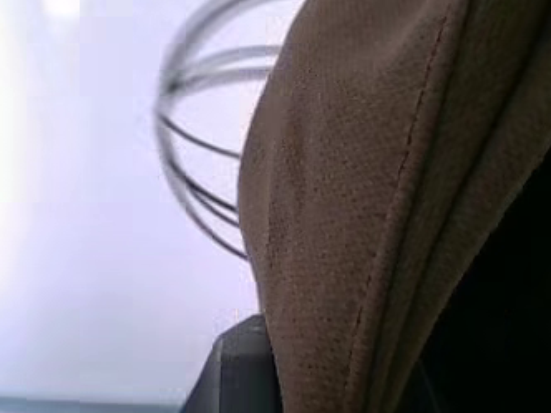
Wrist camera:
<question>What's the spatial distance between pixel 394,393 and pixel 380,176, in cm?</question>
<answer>2.1 cm.</answer>
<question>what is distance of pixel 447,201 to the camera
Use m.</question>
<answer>0.065 m.</answer>
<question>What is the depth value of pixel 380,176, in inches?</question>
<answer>2.6 in.</answer>
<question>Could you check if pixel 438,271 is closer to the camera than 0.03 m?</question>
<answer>Nope.</answer>
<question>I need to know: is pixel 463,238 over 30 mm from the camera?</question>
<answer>Yep.</answer>
